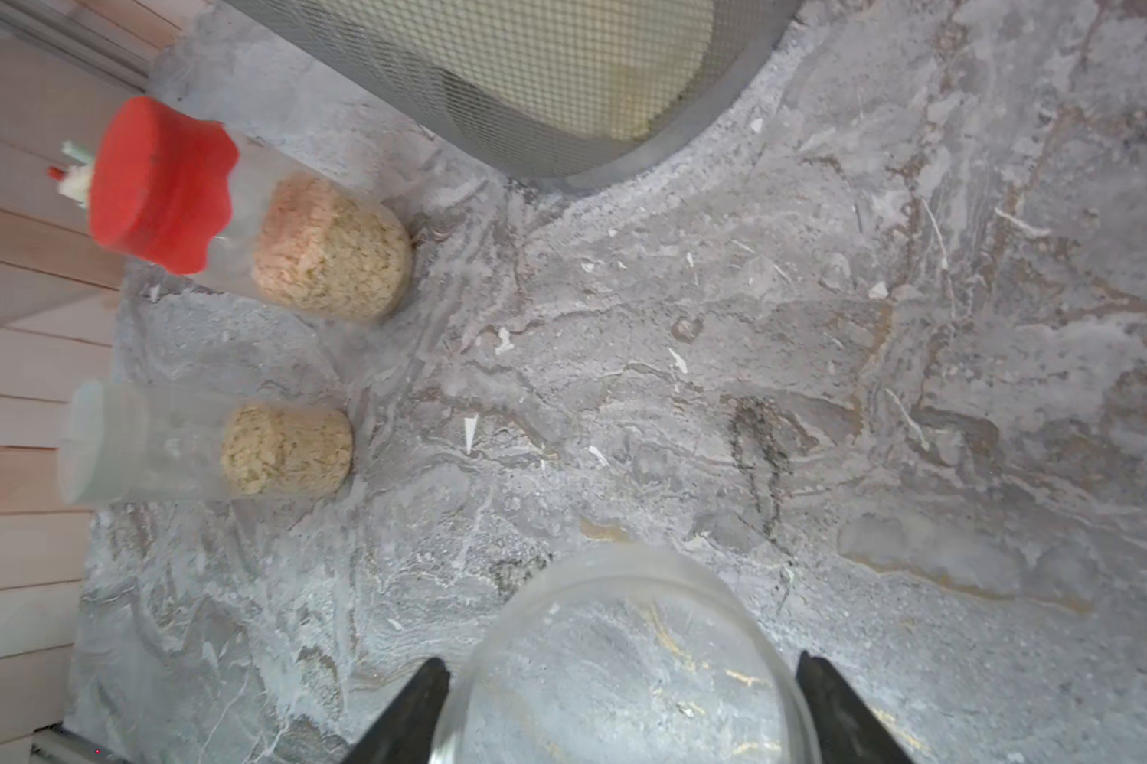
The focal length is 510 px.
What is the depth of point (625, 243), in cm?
24.7
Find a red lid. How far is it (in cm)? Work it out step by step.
Location: (167, 158)
Opposite edges: (138, 256), (189, 116)
Apparent size = √((189 - 138)² + (256 - 116)²) = 149 px
Actual size ≈ 6.3 cm
Depth = focal length · actual size / apparent size = 510 · 6.3 / 149 = 21.6 cm
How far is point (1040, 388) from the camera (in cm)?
16.3
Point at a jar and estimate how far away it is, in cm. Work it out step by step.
Location: (203, 202)
Opposite edges: (224, 290), (277, 152)
Apparent size = √((277 - 224)² + (290 - 152)²) = 148 px
Actual size ≈ 7.0 cm
Depth = focal length · actual size / apparent size = 510 · 7.0 / 148 = 24.1 cm
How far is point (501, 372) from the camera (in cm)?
27.6
